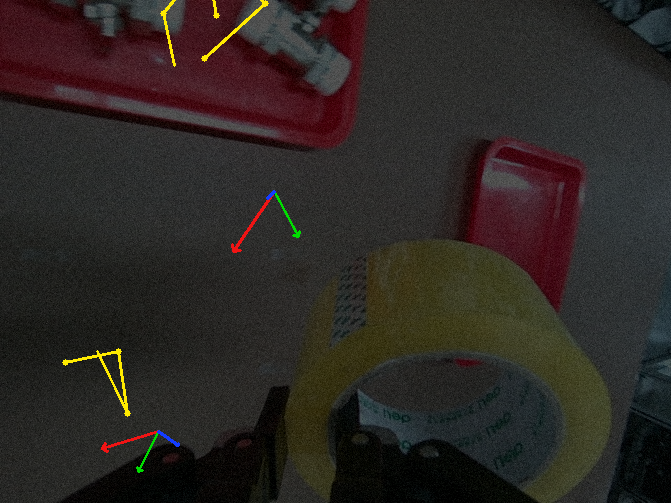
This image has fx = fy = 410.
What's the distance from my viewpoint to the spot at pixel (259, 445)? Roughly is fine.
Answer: 12 centimeters
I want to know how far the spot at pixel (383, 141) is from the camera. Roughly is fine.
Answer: 48 centimeters
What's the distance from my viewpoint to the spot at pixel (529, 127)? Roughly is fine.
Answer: 62 centimeters
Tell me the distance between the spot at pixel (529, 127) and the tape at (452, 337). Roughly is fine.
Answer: 61 centimeters
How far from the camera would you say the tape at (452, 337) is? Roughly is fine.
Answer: 12 centimeters
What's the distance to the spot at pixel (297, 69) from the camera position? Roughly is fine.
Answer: 38 centimeters
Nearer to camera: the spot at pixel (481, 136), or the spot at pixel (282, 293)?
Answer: the spot at pixel (282, 293)
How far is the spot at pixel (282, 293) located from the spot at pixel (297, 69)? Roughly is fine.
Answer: 23 centimeters
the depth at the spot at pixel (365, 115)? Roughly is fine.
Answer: 46 centimeters
